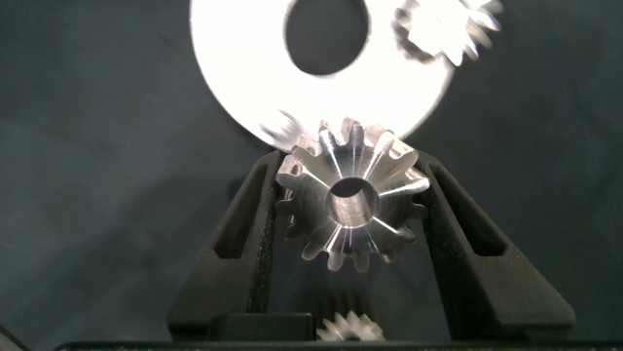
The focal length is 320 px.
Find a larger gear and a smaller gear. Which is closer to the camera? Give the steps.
Larger gear: at (347, 327), depth ≈ 18.6 cm
Smaller gear: at (352, 203), depth ≈ 11.1 cm
Compare the depths: 11.1 < 18.6
Answer: smaller gear
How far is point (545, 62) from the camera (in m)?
0.176
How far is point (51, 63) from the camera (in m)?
0.177
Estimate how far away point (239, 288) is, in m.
0.068
